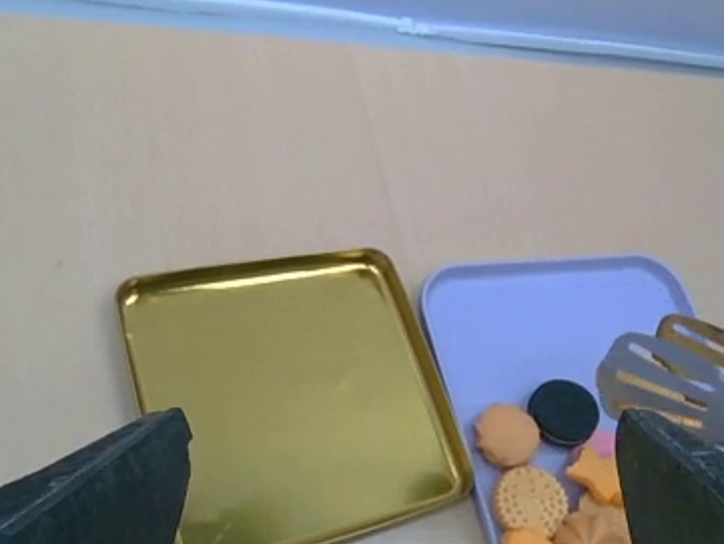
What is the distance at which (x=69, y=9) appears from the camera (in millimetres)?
577

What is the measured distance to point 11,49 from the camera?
542mm

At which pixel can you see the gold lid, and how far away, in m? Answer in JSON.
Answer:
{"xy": [289, 398], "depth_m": 0.459}

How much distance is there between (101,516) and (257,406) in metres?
0.340

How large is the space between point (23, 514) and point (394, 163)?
501mm

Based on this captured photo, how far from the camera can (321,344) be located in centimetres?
48.3

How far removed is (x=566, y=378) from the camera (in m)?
0.519

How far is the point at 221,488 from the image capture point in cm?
42.0

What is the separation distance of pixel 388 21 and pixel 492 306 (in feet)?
0.886

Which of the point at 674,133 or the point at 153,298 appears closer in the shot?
the point at 153,298

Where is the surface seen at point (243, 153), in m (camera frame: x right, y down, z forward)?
(-0.079, -0.079, 0.548)

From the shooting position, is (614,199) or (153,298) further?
(614,199)

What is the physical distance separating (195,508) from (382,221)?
9.18 inches

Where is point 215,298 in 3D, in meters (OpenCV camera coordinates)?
(-0.087, 0.016, 0.482)

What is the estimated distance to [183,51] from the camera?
1.909ft

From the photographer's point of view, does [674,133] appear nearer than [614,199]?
No

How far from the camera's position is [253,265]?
492 mm

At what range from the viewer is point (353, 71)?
2.035 feet

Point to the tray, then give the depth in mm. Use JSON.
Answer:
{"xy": [538, 298], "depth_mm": 550}
